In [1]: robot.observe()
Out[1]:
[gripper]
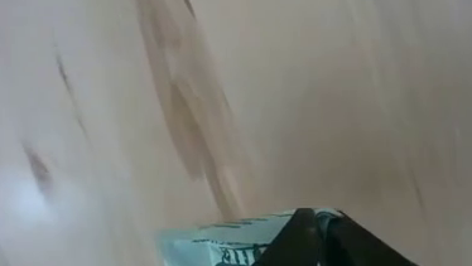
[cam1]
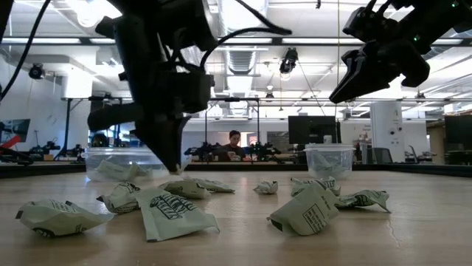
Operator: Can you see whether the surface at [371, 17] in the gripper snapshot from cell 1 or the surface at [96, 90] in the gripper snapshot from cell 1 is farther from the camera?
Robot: The surface at [96, 90] in the gripper snapshot from cell 1 is further.
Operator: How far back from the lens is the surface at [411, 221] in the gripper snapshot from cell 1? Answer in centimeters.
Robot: The camera is 11.3 cm from the surface at [411, 221] in the gripper snapshot from cell 1.
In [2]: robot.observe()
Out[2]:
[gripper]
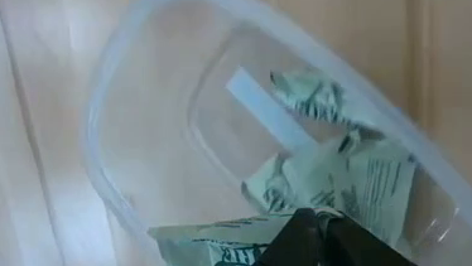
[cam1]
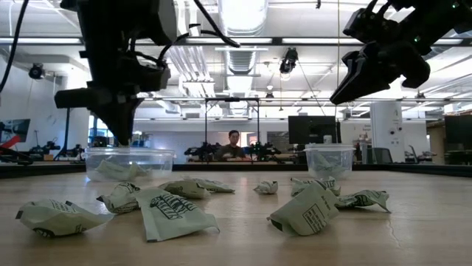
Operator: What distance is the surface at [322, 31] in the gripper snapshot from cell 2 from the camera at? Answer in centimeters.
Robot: The camera is 15.2 cm from the surface at [322, 31] in the gripper snapshot from cell 2.
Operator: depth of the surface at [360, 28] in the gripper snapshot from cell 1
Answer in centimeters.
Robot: 11.3 cm from the camera.
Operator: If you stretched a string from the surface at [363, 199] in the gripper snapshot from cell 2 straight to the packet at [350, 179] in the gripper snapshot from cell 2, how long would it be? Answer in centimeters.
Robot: Somewhere around 0.9 cm.
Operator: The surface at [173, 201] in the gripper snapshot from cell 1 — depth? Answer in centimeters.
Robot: It's roughly 14.3 cm from the lens.
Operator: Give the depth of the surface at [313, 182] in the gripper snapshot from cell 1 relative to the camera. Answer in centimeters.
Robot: It's roughly 12.3 cm from the lens.
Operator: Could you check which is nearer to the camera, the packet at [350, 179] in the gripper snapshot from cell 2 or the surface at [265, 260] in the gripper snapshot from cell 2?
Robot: The surface at [265, 260] in the gripper snapshot from cell 2 is closer.
